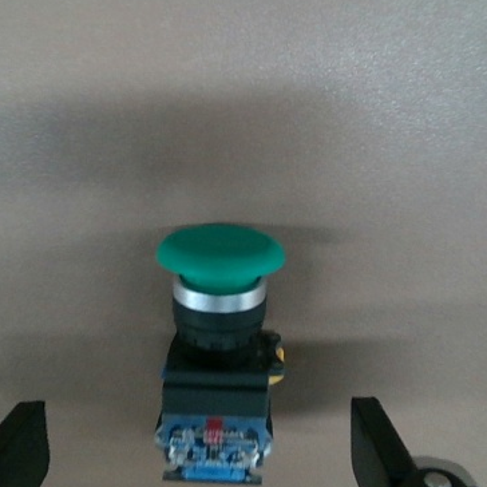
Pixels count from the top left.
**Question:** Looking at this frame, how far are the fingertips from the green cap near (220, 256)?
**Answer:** 52 mm.

